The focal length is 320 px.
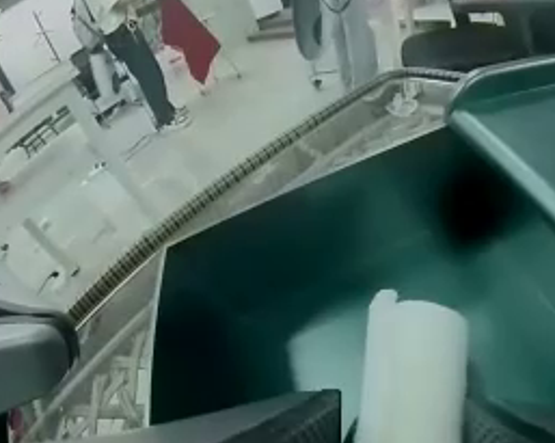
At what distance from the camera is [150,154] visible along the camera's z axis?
277.6 centimetres

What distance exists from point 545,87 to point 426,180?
65mm

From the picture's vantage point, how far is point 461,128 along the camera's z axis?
10.5 cm

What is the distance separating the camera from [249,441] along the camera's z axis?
0.066 metres

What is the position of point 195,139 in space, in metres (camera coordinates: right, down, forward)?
(-0.642, -0.621, 2.625)

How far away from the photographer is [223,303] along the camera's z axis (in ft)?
0.515

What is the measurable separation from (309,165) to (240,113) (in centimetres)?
254.1

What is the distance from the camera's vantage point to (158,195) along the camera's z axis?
7.195ft

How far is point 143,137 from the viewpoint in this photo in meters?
3.144

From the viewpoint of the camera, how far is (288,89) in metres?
2.680

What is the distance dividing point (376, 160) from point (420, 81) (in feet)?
0.778

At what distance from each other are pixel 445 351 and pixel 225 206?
0.212 metres

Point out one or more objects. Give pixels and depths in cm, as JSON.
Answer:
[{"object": "white roll", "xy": [415, 370], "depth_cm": 8.4}, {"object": "open green box", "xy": [236, 284], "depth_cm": 15.2}]

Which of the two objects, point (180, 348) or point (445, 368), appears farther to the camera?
point (180, 348)

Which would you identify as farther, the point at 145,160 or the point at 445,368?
the point at 145,160

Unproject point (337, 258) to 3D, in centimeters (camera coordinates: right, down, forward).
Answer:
(2.7, 1.7, 15.1)

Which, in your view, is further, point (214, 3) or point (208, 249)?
point (214, 3)

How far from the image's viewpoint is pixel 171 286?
133 mm
